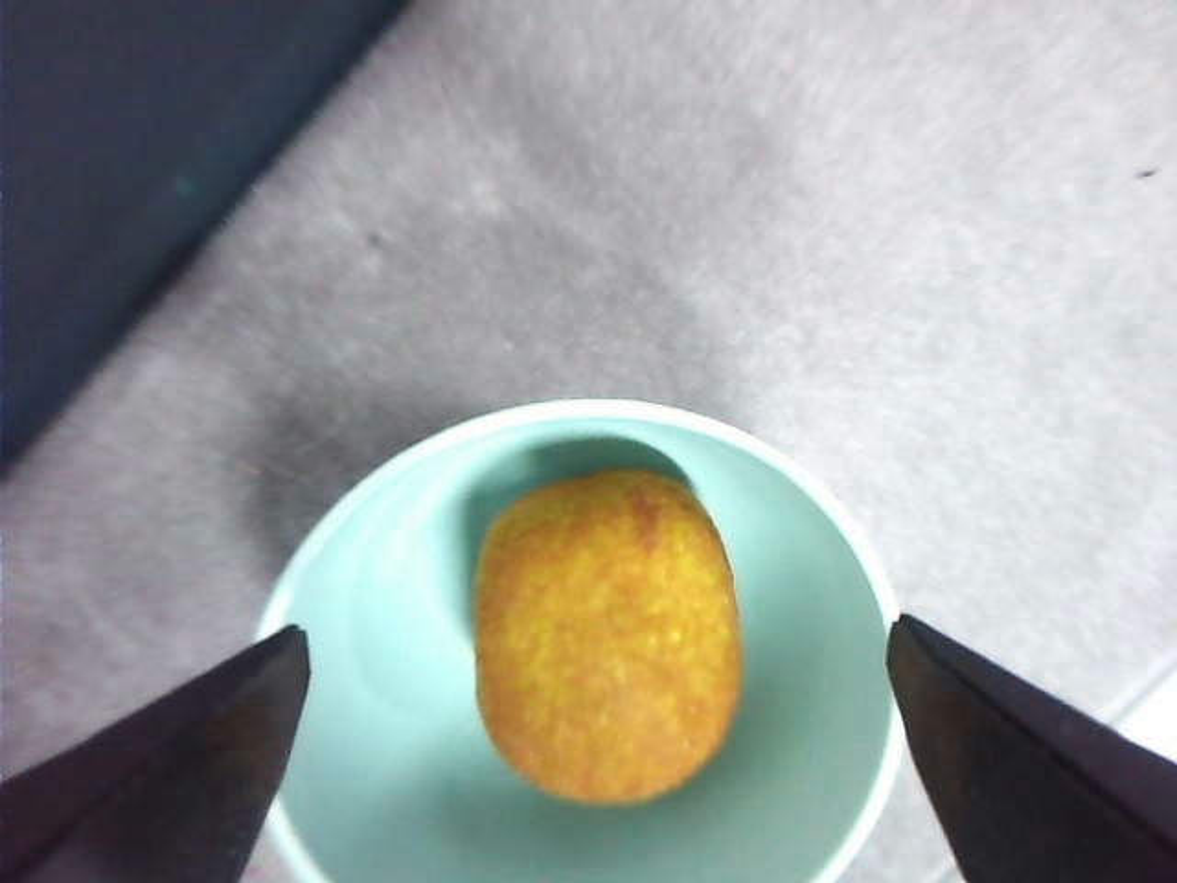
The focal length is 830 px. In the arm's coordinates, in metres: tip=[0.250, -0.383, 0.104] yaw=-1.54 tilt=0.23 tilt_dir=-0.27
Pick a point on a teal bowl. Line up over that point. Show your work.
Teal bowl: at (388, 609)
Spot straight below the gripper: (594, 571)
Offset right in the image: about -0.045 m
Offset up in the image: about -0.017 m
Image right, in the arm's axes = (cos(yaw), sin(yaw)) = (cos(-1.54), sin(-1.54)) = (0.031, -1.000)
Image up, in the arm's axes = (-sin(yaw), cos(yaw)) = (1.000, 0.031)
Move = offset right * image right + offset up * image up = -0.045 * (0.031, -1.000) + (-0.017) * (1.000, 0.031) = (-0.018, 0.044) m
New position = tip + move = (0.250, -0.383) + (-0.018, 0.044) = (0.232, -0.339) m
Distance to move = sqrt((-0.018)^2 + 0.044^2) = 0.048 m
Lined up before moving (within 0.02 m)? 0.048 >= 0.02, so no
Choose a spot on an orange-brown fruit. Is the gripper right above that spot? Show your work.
Orange-brown fruit: at (607, 631)
Spot straight below the gripper: (594, 571)
Offset right in the image: about 0.002 m
Offset up in the image: about -0.012 m
Image right, in the arm's axes = (cos(yaw), sin(yaw)) = (cos(-1.54), sin(-1.54)) = (0.031, -1.000)
Image up, in the arm's axes = (-sin(yaw), cos(yaw)) = (1.000, 0.031)
Move = offset right * image right + offset up * image up = 0.002 * (0.031, -1.000) + (-0.012) * (1.000, 0.031) = (-0.012, -0.002) m
New position = tip + move = (0.250, -0.383) + (-0.012, -0.002) = (0.238, -0.385) m
Distance to move = sqrt((-0.012)^2 + (-0.002)^2) = 0.012 m
Lined up (within 0.02 m)? 0.012 < 0.02, so yes
